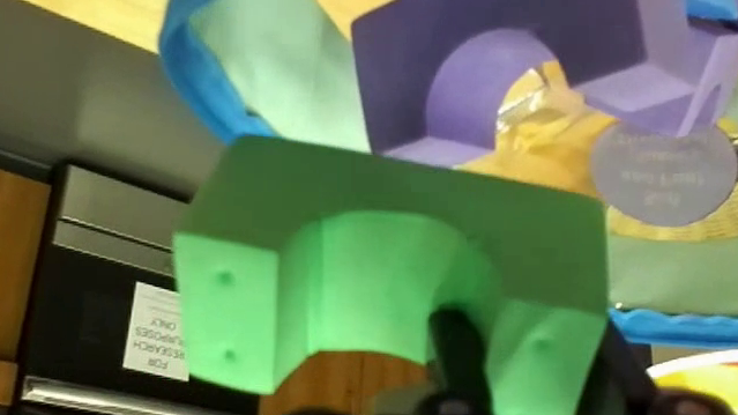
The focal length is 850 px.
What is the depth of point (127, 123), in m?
2.418
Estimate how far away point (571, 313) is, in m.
0.145
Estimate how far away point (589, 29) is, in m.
0.174
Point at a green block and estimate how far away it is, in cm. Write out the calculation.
Location: (335, 242)
Edges: (175, 240), (601, 334)
Span in the image = √((601 − 175)² + (334 − 240)²) = 436 px
Physical span ≈ 7.6 cm
Depth = focal length × physical span ÷ span in the image = 850 × 7.6 ÷ 436 = 14.8 cm
